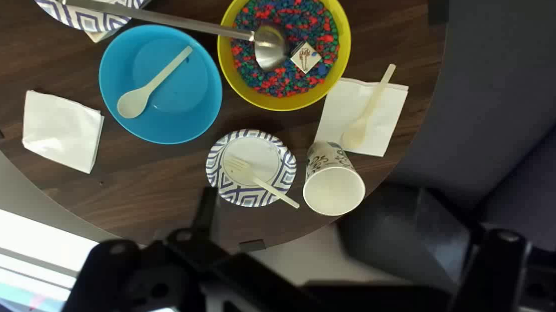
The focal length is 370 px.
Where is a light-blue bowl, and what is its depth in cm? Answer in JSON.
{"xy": [179, 114], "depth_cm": 59.6}
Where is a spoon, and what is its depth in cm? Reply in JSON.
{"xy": [133, 100], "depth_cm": 55.9}
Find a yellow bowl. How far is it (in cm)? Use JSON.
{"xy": [281, 104], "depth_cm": 53.3}
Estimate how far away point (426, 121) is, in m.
1.26
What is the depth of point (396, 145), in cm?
62.2
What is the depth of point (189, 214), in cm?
71.6
